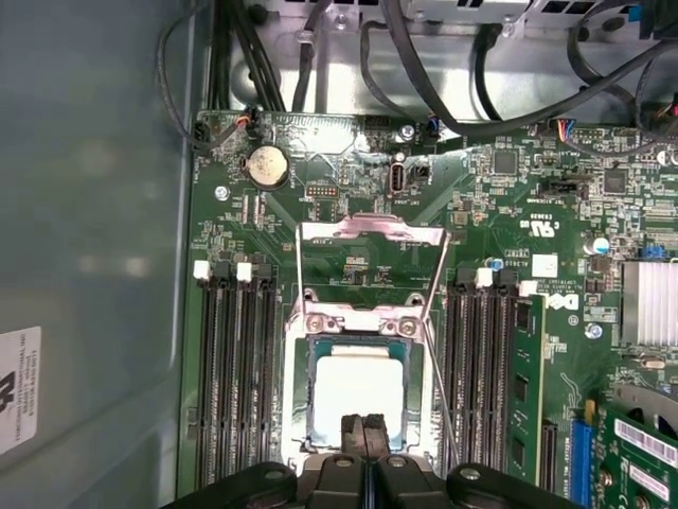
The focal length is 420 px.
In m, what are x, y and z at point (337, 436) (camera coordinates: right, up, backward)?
(0.000, -0.086, -0.206)

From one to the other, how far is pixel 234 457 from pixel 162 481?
37 mm

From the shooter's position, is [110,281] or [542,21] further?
[542,21]

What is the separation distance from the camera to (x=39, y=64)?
105 mm

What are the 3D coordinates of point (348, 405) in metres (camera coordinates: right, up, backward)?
(0.005, -0.071, -0.206)

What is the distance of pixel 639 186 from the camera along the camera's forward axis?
0.22 meters

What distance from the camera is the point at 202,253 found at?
0.715ft

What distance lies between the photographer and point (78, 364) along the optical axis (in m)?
0.13

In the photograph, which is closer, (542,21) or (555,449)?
(555,449)

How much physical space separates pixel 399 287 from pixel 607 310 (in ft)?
0.36

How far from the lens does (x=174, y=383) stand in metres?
0.21

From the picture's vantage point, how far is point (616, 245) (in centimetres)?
21.8

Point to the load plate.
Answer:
(371,225)

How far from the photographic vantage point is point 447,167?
22.0 centimetres

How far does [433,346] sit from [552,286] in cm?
7.0

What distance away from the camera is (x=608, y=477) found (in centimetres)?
18.9

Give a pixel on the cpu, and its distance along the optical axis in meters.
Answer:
(359,393), 0.208 meters

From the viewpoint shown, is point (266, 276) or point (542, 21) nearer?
point (266, 276)

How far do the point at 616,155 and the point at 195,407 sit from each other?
0.811 feet
